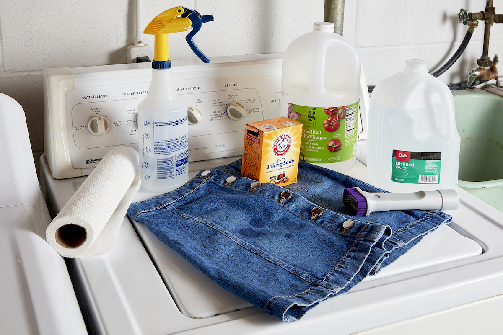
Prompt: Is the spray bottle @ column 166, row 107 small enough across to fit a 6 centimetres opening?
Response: no

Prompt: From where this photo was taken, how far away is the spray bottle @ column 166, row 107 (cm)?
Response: approximately 131.6 centimetres

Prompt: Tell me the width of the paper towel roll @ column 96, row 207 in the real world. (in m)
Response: approximately 0.094 metres

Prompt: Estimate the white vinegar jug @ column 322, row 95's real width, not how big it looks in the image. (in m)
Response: approximately 0.180 metres

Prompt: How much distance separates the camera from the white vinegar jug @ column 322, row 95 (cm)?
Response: approximately 143.4 centimetres

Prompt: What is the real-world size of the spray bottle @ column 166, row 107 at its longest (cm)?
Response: approximately 36.0 centimetres

